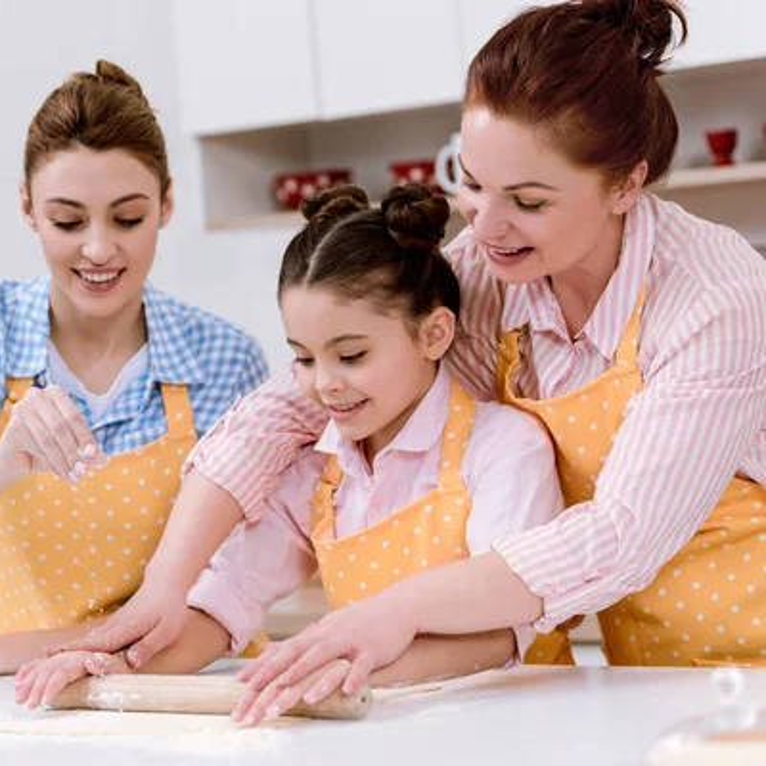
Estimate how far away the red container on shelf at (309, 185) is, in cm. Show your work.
Edges: (272, 188), (352, 181)
Actual size ≈ 13.5 cm
Size in pixels = sqrt((352 - 272)^2 + (188 - 181)^2) = 80 px
Focal length ≈ 2720 px
Depth = focal length * actual size / size in pixels = 2720 * 13.5 / 80 = 459.0 cm
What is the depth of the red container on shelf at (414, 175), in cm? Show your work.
Edges: (388, 169), (435, 174)
Actual size ≈ 7.7 cm
Size in pixels = sqrt((435 - 388)^2 + (174 - 169)^2) = 47 px
Depth = focal length * actual size / size in pixels = 2720 * 7.7 / 47 = 445.6 cm
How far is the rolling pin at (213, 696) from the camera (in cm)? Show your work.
Edges: (65, 688), (373, 700)
Actual size ≈ 29.1 cm
Size in pixels = sqrt((373 - 65)^2 + (700 - 688)^2) = 308 px
Depth = focal length * actual size / size in pixels = 2720 * 29.1 / 308 = 257.0 cm
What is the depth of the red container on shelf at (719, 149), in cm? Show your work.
Edges: (721, 128), (721, 166)
Actual size ≈ 5.8 cm
Size in pixels = 166 - 128 = 38 px
Depth = focal length * actual size / size in pixels = 2720 * 5.8 / 38 = 415.2 cm
